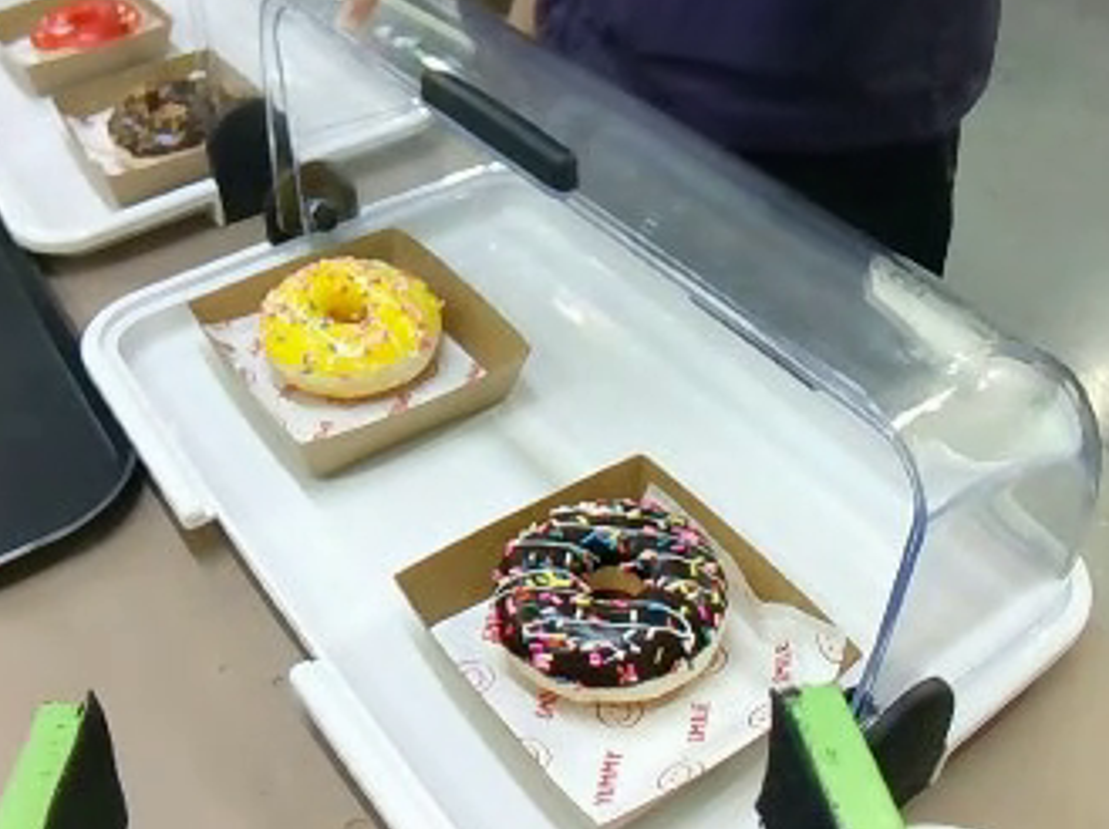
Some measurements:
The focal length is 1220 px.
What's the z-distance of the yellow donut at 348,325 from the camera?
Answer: 60.9 centimeters.
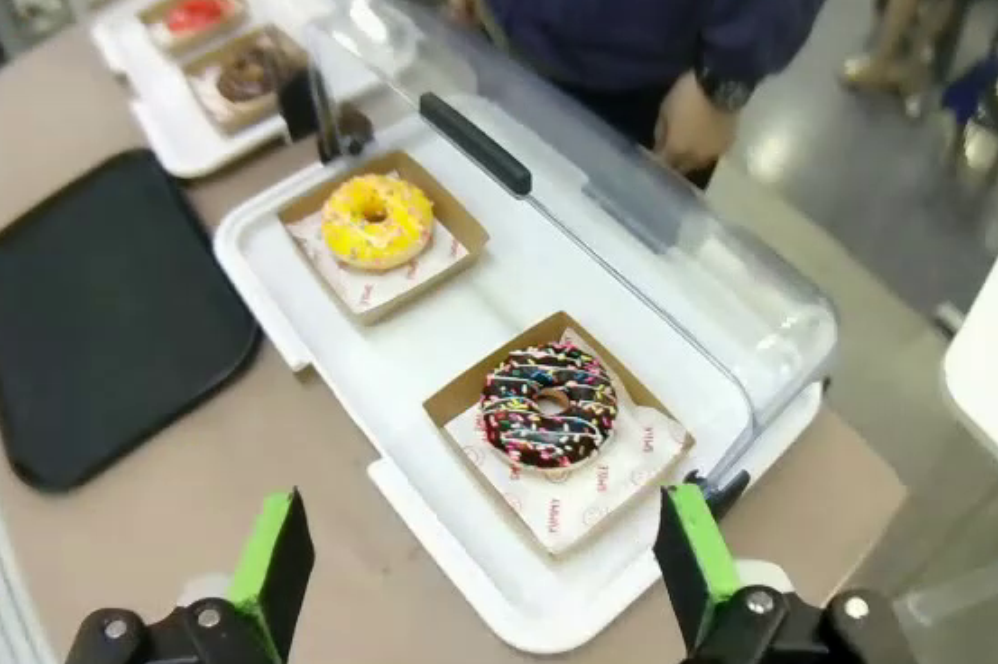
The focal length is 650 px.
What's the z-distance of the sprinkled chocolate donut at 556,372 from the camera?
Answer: 43.9 centimeters.
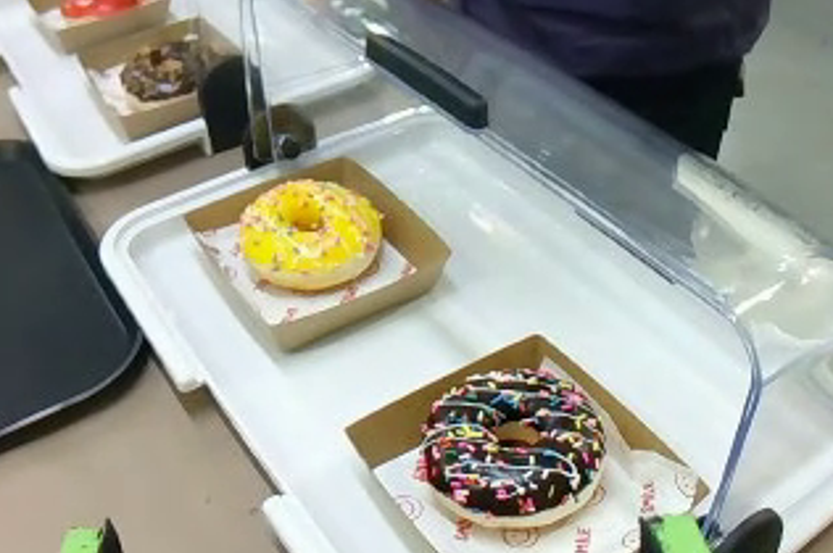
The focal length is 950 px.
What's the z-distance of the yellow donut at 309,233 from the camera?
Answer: 60.9 centimeters.
